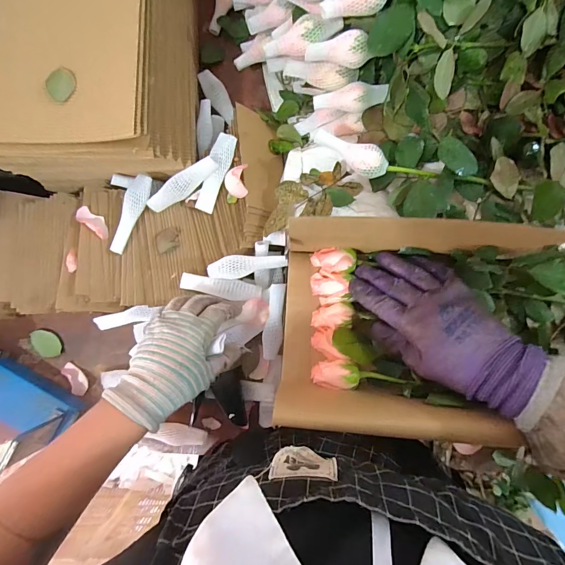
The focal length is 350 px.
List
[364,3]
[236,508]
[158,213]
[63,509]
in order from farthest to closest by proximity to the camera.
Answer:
[158,213], [364,3], [63,509], [236,508]

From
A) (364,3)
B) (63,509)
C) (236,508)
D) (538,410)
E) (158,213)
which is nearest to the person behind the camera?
(236,508)

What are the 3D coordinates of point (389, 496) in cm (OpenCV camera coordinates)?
(6.0, 12.2, 19.7)

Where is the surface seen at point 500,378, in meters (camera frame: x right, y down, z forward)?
(0.168, 0.074, 0.266)

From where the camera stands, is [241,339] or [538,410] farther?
[241,339]

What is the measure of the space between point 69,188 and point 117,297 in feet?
0.637

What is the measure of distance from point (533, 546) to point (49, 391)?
0.521m

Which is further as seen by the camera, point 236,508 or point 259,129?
point 259,129

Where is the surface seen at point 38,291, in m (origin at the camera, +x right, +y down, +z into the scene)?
(-0.304, 0.011, 0.432)

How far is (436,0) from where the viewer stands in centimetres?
35.5

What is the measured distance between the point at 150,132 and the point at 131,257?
6.26 inches

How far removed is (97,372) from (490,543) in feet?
1.538

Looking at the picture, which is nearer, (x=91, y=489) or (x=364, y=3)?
(x=91, y=489)

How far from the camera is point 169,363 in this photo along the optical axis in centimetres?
32.1

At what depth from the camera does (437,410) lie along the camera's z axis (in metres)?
0.312

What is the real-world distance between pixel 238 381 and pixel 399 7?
1.538ft

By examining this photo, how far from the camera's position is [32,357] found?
19.05 inches

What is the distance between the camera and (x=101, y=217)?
0.437 m

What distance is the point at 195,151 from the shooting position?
0.461 meters

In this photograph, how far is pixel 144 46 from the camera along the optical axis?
34.7cm

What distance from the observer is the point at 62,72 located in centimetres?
34.6

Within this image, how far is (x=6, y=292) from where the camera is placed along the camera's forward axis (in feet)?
1.394

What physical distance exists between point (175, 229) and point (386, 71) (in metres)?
0.316
